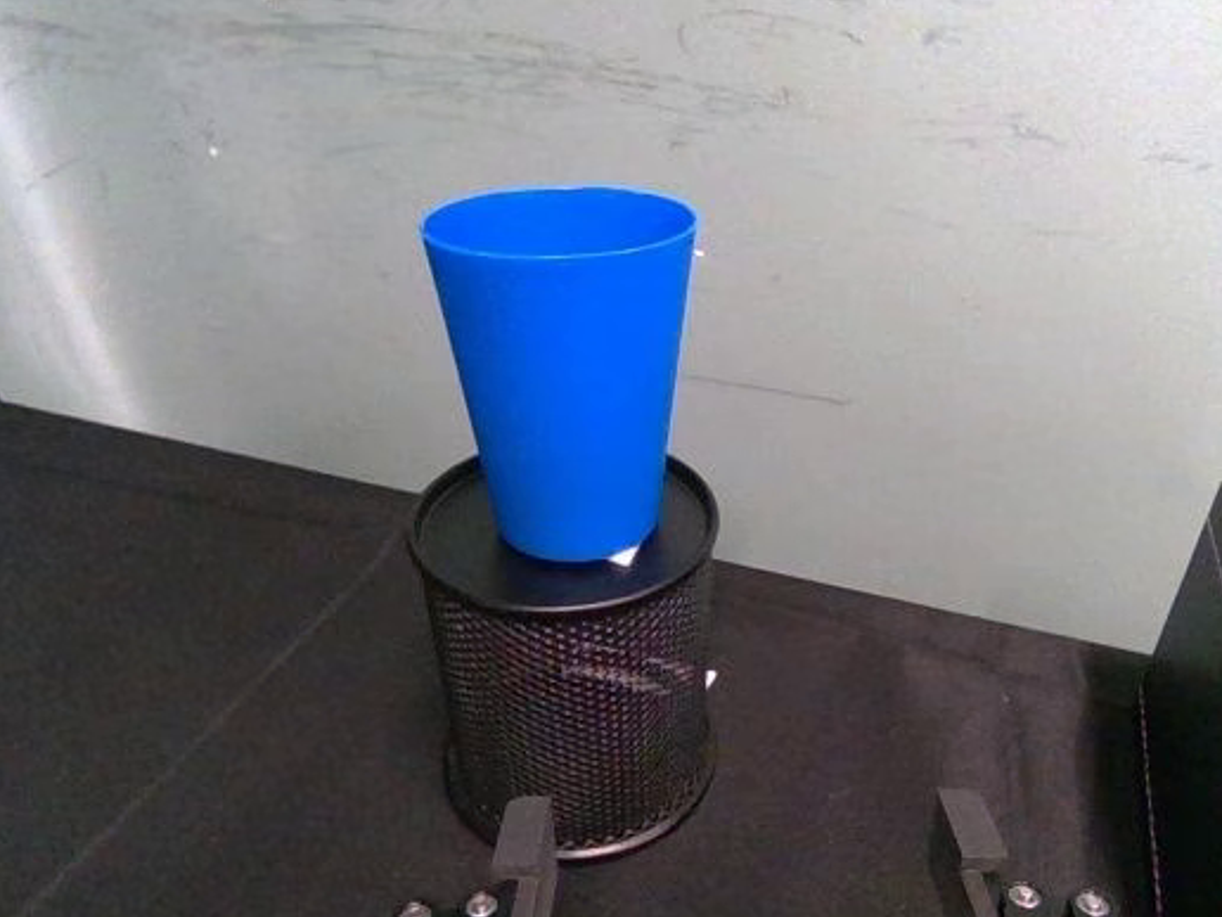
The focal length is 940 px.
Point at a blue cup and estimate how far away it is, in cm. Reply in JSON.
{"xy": [560, 283], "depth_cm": 18.9}
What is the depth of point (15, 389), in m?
1.00
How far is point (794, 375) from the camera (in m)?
0.64
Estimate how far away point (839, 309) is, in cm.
60.2
